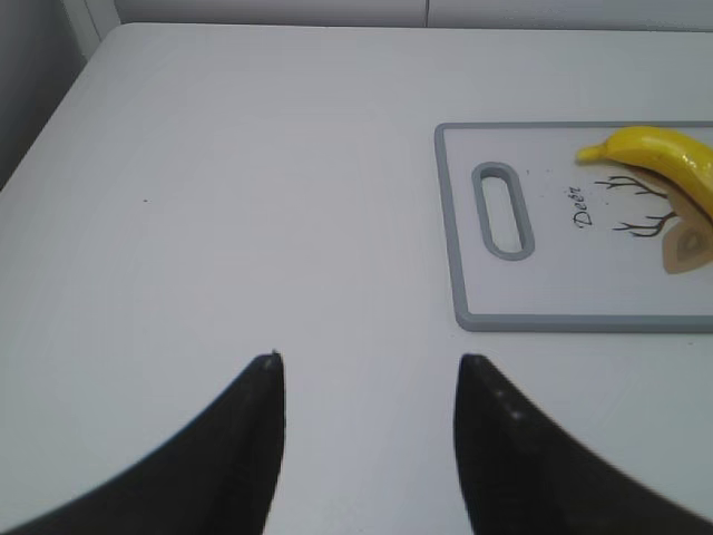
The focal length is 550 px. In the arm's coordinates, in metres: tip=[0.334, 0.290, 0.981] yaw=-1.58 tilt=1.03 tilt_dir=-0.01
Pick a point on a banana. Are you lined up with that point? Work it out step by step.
Banana: at (664, 151)
Spot straight below the gripper: below the picture
Gap right in the picture: about 0.248 m
Gap up in the picture: about 0.302 m
Picture right, in the arm's axes = (cos(yaw), sin(yaw)) = (cos(-1.58), sin(-1.58)) = (-0.009, -1.000)
Picture up, in the arm's axes = (-sin(yaw), cos(yaw)) = (1.000, -0.009)
Move = gap right * picture right + gap up * picture up = 0.248 * (-0.009, -1.000) + 0.302 * (1.000, -0.009) = (0.300, -0.251) m
Target = tip + move = (0.334, 0.290) + (0.300, -0.251) = (0.634, 0.039) m
Distance to move = sqrt(0.300^2 + (-0.251)^2) = 0.391 m
Lined up (within 0.02 m)? 0.391 >= 0.02, so no
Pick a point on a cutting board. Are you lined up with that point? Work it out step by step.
Cutting board: at (563, 245)
Spot straight below the gripper: below the picture
Gap right in the picture: about 0.157 m
Gap up in the picture: about 0.222 m
Picture right, in the arm's axes = (cos(yaw), sin(yaw)) = (cos(-1.58), sin(-1.58)) = (-0.009, -1.000)
Picture up, in the arm's axes = (-sin(yaw), cos(yaw)) = (1.000, -0.009)
Move = gap right * picture right + gap up * picture up = 0.157 * (-0.009, -1.000) + 0.222 * (1.000, -0.009) = (0.221, -0.159) m
Target = tip + move = (0.334, 0.290) + (0.221, -0.159) = (0.555, 0.131) m
Distance to move = sqrt(0.221^2 + (-0.159)^2) = 0.272 m
Lined up (within 0.02 m)? 0.272 >= 0.02, so no
